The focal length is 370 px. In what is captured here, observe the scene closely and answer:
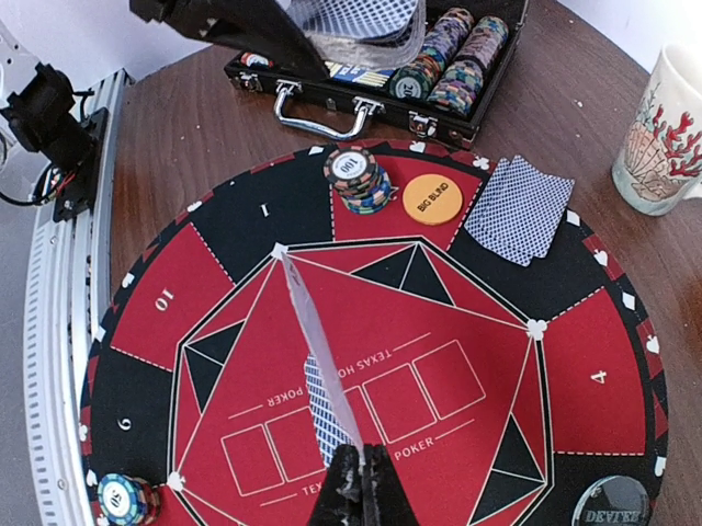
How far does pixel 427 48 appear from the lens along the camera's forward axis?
331 millimetres

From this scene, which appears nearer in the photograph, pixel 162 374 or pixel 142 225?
pixel 162 374

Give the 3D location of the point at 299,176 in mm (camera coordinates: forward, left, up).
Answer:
(328, 51, 74)

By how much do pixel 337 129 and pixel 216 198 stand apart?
134 mm

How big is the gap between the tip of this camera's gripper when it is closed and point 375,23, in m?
0.153

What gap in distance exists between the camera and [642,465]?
0.185 m

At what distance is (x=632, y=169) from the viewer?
253 mm

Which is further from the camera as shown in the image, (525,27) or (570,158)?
(525,27)

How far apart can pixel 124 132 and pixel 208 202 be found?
22.5cm

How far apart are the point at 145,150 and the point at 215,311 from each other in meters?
0.247

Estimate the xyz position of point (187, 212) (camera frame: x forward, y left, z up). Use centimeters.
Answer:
(33.0, 16.2, 4.5)

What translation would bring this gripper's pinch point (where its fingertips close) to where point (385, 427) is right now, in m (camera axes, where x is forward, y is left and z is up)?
(0.137, -0.018, -0.056)

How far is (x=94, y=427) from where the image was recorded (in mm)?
246

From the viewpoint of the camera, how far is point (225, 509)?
0.213m

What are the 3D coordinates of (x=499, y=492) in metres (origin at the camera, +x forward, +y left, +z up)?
(0.199, -0.094, -0.152)

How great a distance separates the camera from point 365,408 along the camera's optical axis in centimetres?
23.7

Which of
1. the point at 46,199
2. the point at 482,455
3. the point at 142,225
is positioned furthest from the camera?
the point at 46,199

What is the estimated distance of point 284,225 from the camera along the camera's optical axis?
1.010ft

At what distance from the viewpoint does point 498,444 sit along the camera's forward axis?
21.3 cm

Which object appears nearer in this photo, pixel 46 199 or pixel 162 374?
pixel 162 374

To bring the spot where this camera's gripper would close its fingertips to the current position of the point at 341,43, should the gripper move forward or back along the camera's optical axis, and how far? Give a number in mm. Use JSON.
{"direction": "forward", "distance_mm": 42}

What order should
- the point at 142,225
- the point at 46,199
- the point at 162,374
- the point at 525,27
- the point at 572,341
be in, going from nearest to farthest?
the point at 572,341, the point at 162,374, the point at 142,225, the point at 46,199, the point at 525,27

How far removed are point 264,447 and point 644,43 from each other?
640 mm

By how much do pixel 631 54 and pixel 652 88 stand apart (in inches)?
11.45

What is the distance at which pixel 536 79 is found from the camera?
14.11 inches

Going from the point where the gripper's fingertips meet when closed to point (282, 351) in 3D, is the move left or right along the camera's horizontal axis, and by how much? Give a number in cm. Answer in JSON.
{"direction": "left", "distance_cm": 5.5}

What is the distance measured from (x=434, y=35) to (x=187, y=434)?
0.435m
